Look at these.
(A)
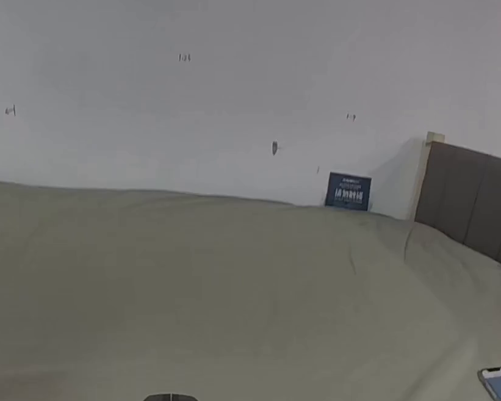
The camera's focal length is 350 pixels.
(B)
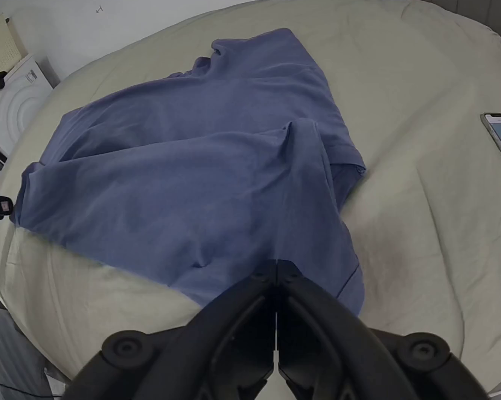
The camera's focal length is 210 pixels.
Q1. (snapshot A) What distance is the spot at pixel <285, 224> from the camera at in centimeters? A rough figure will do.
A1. Roughly 93 centimetres.

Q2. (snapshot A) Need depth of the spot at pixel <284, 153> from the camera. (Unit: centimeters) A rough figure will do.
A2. Its depth is about 124 centimetres.

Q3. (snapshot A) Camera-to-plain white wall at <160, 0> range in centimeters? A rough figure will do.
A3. The plain white wall at <160, 0> sits about 104 centimetres away.

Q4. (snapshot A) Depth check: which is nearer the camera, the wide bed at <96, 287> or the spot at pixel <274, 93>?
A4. Looks like the wide bed at <96, 287>.

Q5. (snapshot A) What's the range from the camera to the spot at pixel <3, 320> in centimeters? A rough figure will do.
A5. 35 centimetres.

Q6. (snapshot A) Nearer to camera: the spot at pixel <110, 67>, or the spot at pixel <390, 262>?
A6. Should be the spot at pixel <390, 262>.

